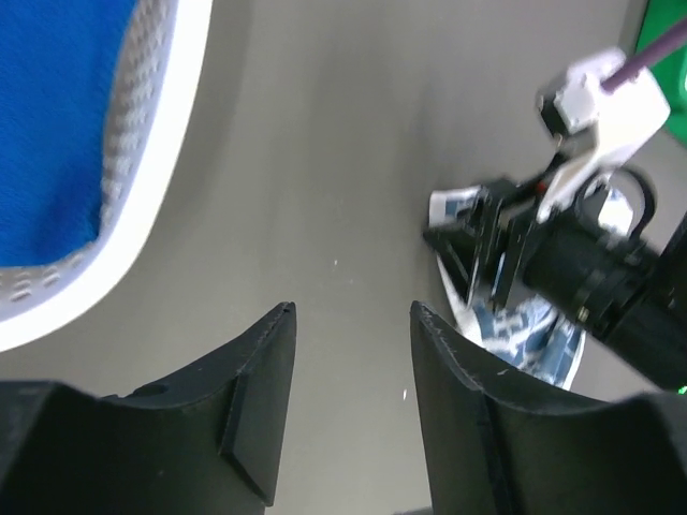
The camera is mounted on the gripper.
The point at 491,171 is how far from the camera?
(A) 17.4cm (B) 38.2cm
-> B
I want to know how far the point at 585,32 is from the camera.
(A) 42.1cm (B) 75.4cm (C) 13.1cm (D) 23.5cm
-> A
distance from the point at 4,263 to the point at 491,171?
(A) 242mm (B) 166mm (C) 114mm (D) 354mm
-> D
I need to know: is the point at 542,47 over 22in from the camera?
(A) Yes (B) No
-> B
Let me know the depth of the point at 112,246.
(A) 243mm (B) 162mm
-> B
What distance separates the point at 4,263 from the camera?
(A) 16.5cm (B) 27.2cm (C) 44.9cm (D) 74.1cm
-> A
